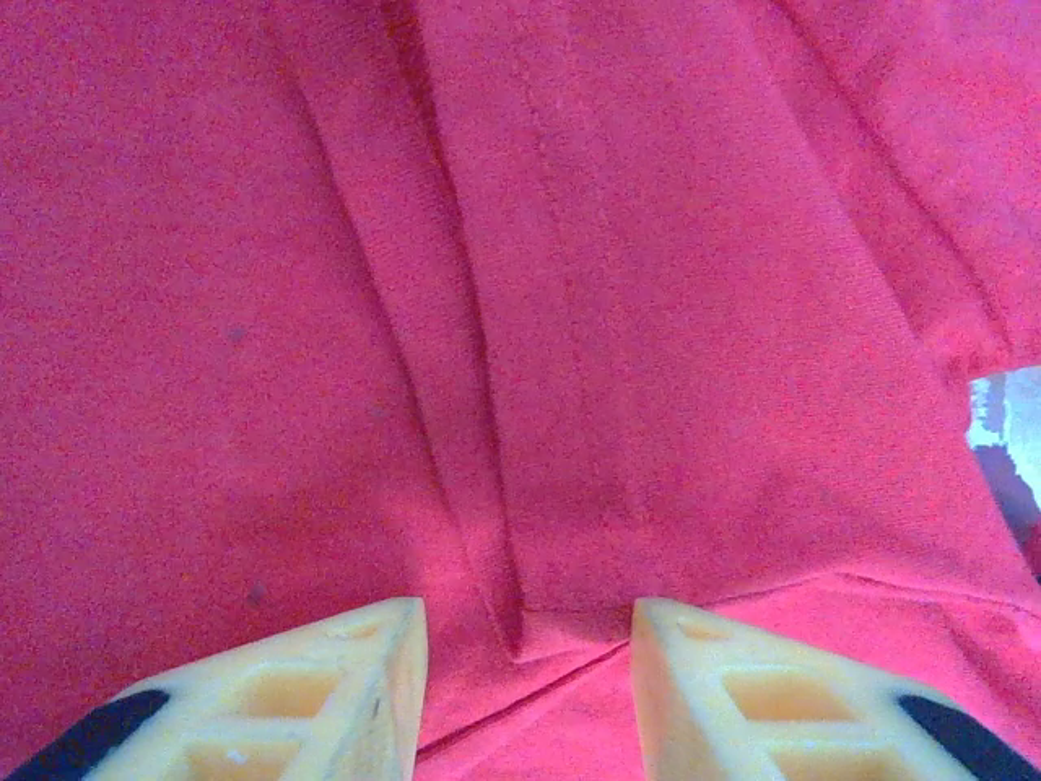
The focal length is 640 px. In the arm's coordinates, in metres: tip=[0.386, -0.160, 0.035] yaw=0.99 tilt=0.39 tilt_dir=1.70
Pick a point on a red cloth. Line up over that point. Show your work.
Red cloth: pixel (529, 316)
Where the gripper would land: (527, 589)
Error right in the picture ≈ 0.000 m
Error up in the picture ≈ 0.040 m
Picture right, in the arm's axes = (cos(yaw), sin(yaw)) = (cos(0.99), sin(0.99)) = (0.549, 0.836)
Picture up, in the arm's axes = (-sin(yaw), cos(yaw)) = (-0.836, 0.549)
Move = error right × picture right + error up × picture up = 0.000 × (0.549, 0.836) + 0.040 × (-0.836, 0.549) = (-0.033, 0.022) m
New position = tip + move = (0.386, -0.160) + (-0.033, 0.022) = (0.353, -0.138) m
Distance to move = √((-0.033)² + 0.022²) = 0.040 m
Lined up already (within 0.02 m)? 0.040 ≥ 0.02, so no
